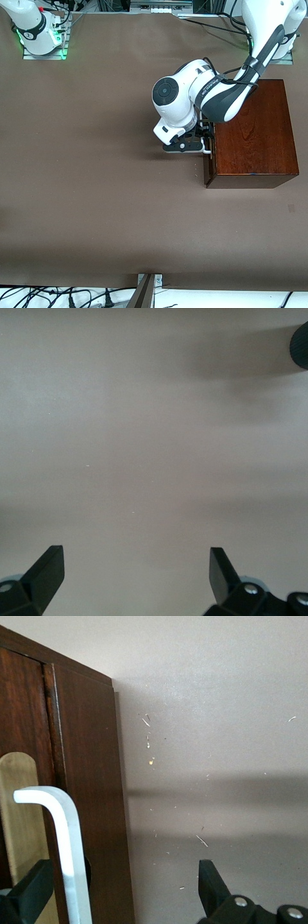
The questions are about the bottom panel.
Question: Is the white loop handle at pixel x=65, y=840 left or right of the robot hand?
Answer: left

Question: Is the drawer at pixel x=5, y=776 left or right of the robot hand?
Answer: left

